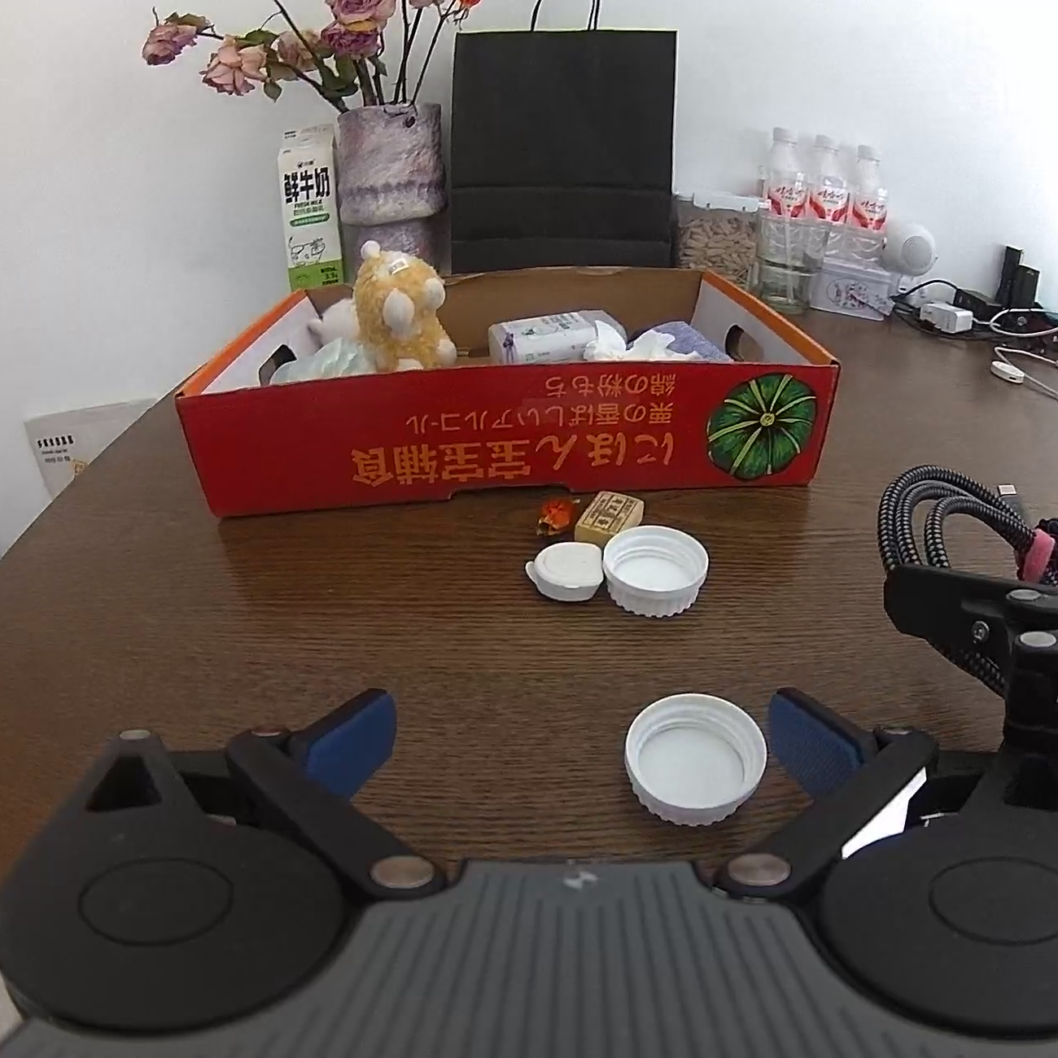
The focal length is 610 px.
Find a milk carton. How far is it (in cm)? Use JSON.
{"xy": [309, 216], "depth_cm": 62.2}
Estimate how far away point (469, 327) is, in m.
0.462
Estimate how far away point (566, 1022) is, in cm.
3.8
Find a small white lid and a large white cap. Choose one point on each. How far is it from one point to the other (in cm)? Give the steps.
Small white lid: at (565, 570), depth: about 24.0 cm
Large white cap: at (657, 570), depth: about 23.9 cm
Difference in the image plane: about 3.6 cm
Depth difference = 24.0 - 23.9 = 0.1 cm
Straight-line distance = sqrt(difference in the image plane^2 + depth difference^2) = sqrt(3.6^2 + 0.1^2) = 3.6 cm
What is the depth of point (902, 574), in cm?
14.6
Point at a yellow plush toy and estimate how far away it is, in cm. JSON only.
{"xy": [400, 313], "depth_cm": 34.0}
